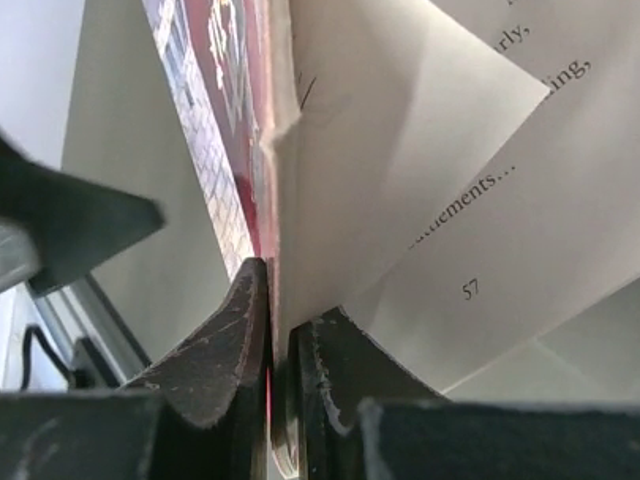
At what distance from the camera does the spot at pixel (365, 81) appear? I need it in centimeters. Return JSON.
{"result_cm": 12.4}

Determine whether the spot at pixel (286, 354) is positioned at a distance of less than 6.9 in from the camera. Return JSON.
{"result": true}

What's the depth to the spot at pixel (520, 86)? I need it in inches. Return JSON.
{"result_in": 5.0}

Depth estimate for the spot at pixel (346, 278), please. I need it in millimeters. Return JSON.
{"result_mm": 123}

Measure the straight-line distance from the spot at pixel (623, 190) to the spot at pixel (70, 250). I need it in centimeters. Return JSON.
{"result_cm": 22.5}

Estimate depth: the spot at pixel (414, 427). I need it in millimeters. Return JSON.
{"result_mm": 34}

